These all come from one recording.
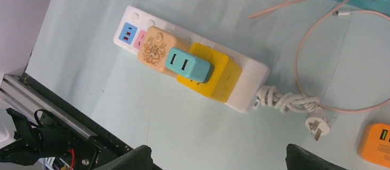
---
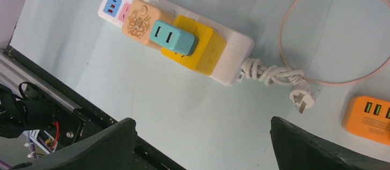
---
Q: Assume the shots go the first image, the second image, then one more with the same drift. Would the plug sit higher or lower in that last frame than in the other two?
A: higher
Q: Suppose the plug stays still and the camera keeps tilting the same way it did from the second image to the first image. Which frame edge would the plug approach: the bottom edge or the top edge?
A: the bottom edge
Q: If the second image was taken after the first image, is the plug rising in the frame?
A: yes
